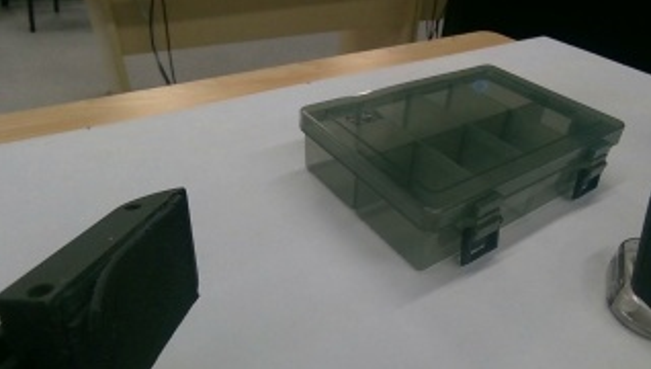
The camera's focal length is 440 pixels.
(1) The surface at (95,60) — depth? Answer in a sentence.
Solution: It's about 229.1 centimeters away.
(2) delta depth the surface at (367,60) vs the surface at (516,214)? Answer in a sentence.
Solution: That's about 30.4 centimeters.
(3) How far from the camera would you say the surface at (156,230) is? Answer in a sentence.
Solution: It's about 8.1 centimeters away.
